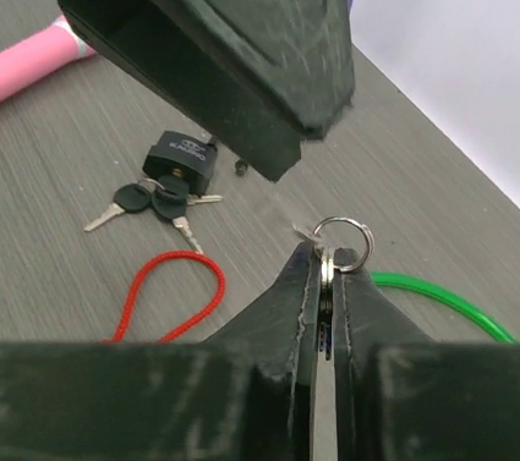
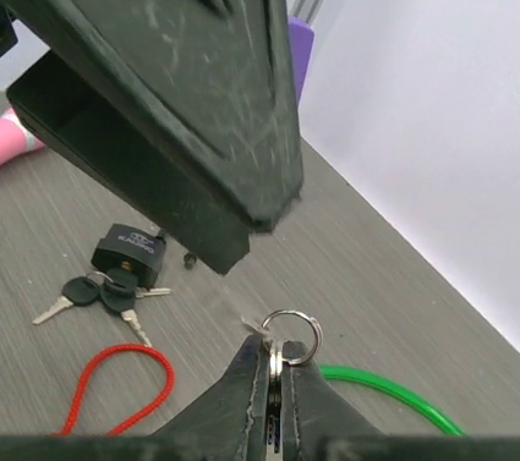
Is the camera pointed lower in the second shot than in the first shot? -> no
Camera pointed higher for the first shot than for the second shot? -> no
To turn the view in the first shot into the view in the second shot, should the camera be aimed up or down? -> up
